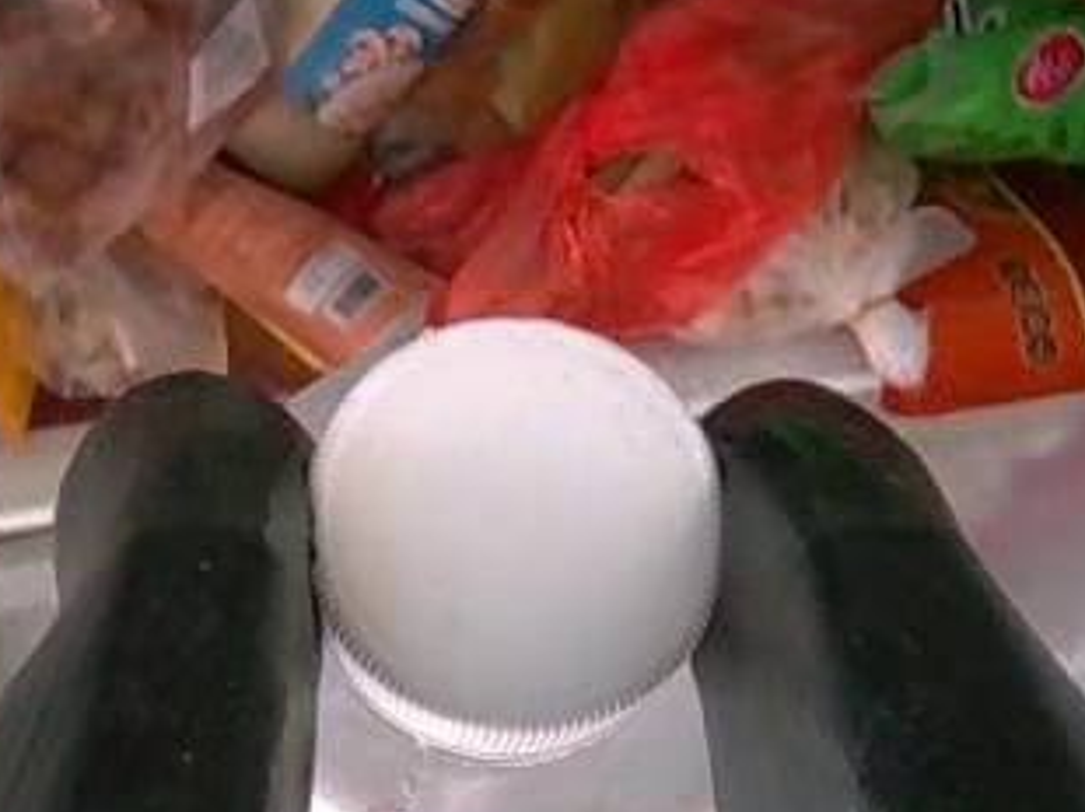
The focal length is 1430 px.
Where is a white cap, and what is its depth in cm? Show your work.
Position in the image: (516, 491)
Opposite edges: (503, 323), (534, 760)
Size in the image = √((534 - 503)² + (760 - 323)²) = 438 px
Real size ≈ 2.9 cm
Depth = focal length · real size / size in the image = 1430 · 2.9 / 438 = 9.5 cm
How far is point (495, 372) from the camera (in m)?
0.096
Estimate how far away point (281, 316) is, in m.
0.458
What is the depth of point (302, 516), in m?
0.092
